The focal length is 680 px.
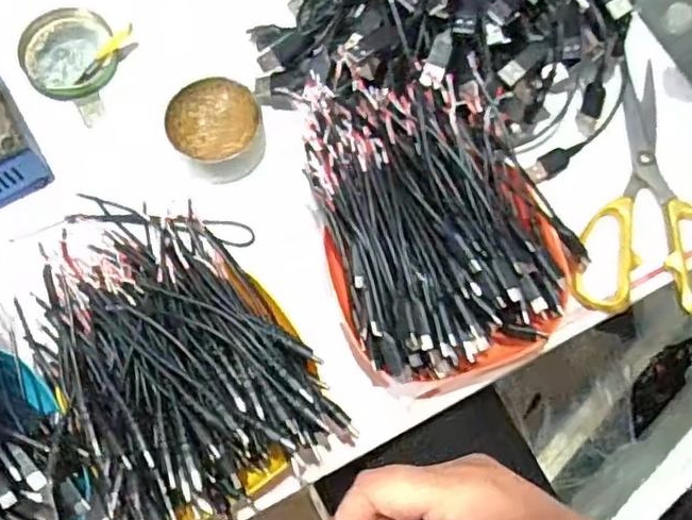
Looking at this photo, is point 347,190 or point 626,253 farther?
point 626,253

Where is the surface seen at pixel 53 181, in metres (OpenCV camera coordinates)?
(-0.197, -0.052, 0.468)

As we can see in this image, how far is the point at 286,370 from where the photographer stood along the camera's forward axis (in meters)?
0.36

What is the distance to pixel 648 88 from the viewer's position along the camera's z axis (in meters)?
0.48

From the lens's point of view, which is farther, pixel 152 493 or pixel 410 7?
pixel 410 7

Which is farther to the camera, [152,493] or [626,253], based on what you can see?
[626,253]

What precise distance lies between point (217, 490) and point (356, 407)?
0.326 ft

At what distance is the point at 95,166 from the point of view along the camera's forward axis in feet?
1.55

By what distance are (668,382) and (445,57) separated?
51.4 cm

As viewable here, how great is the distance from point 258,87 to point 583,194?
9.19 inches

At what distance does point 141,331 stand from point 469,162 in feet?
0.71

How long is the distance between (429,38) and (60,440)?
32.0 cm

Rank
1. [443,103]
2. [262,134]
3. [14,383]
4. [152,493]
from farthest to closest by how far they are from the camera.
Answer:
[262,134]
[443,103]
[14,383]
[152,493]

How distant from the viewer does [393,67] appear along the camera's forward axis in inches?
16.83

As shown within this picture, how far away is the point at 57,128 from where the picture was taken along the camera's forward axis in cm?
48.0

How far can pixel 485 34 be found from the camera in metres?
0.43

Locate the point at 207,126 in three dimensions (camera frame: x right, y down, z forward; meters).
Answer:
(-0.090, -0.086, 0.456)

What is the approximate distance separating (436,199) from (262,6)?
0.702 ft

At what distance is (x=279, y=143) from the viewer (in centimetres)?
47.8

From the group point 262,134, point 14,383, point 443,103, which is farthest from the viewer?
point 262,134

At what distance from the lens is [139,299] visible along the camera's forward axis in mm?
376

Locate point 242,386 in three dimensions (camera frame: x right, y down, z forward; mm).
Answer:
(-56, 69, 359)

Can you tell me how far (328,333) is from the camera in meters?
0.43
